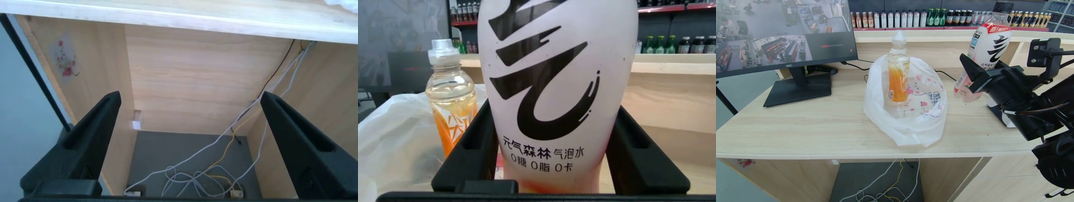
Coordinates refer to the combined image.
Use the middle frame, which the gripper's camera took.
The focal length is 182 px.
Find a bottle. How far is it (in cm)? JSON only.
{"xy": [559, 84], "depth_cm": 6.3}
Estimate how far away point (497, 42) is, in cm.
6.5
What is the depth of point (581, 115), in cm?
6.9
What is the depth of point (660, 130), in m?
0.435
